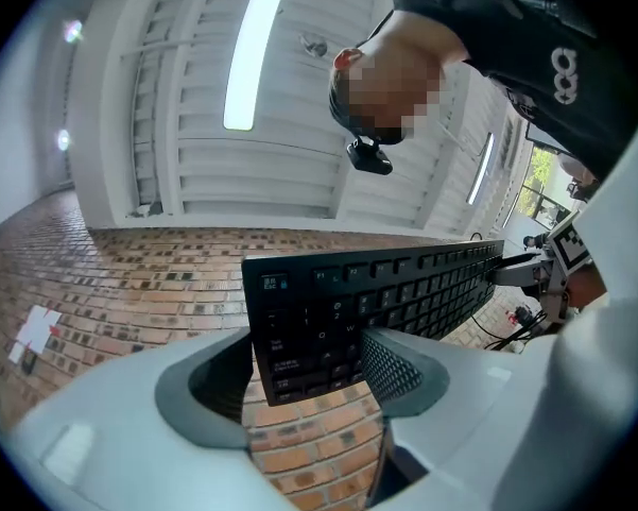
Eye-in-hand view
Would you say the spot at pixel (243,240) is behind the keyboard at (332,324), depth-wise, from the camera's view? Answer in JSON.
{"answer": true}

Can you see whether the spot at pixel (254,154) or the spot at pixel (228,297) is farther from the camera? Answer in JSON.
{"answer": "spot at pixel (254,154)"}

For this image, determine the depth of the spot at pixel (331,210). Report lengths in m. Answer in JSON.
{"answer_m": 1.686}

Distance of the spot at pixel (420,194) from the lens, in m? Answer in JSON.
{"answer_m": 2.079}

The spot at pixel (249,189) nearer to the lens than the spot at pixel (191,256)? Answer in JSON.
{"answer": false}

